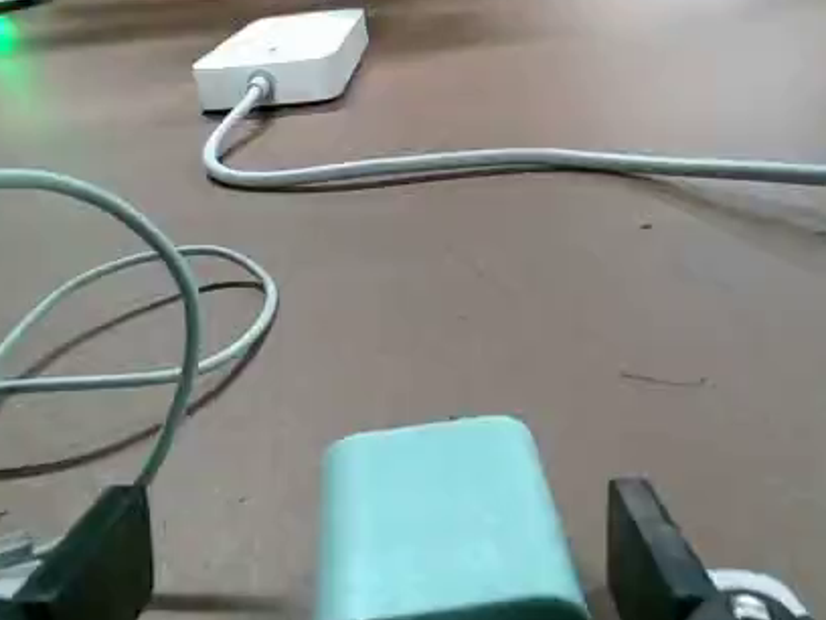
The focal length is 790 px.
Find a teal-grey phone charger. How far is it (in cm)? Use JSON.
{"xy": [446, 566], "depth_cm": 11.8}
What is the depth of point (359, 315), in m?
0.238
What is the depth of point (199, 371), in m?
0.216
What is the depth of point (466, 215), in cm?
29.8
